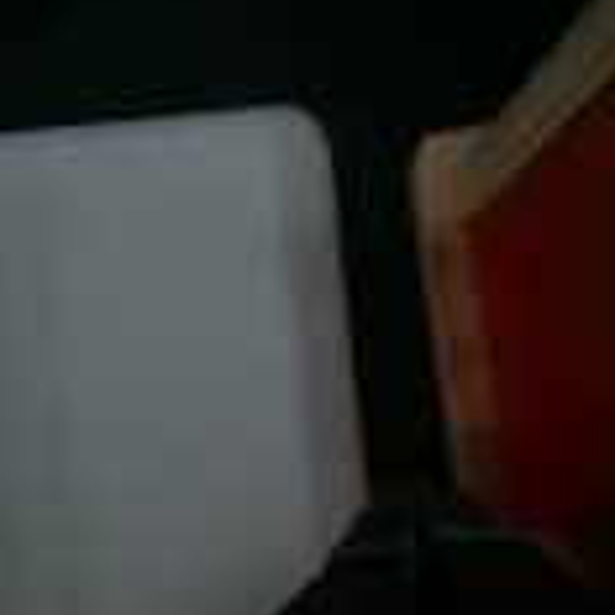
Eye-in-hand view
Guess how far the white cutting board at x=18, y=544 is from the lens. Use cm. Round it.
18 cm

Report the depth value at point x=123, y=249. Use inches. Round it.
7 in

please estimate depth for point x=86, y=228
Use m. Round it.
0.19 m

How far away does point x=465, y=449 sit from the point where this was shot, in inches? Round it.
7 in

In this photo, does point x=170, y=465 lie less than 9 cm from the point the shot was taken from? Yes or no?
no

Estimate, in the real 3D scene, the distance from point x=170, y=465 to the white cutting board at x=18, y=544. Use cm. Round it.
3 cm

